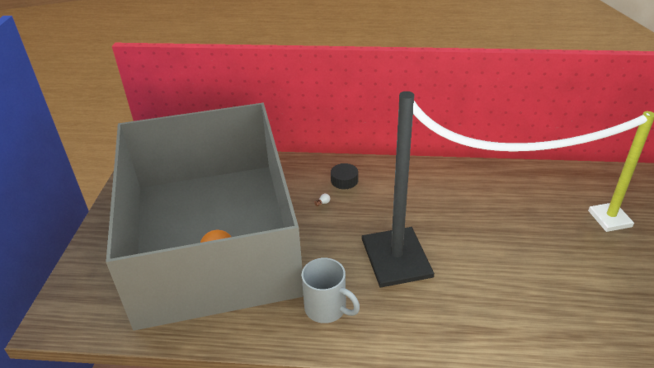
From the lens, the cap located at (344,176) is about 50 inches away.
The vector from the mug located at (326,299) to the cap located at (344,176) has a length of 15 inches.
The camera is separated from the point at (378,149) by 58 inches.
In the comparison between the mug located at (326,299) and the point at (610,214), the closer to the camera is the mug located at (326,299).
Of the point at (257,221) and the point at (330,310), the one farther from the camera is the point at (257,221).
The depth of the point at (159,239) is 46 inches.
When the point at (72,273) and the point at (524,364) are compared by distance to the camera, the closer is the point at (524,364).
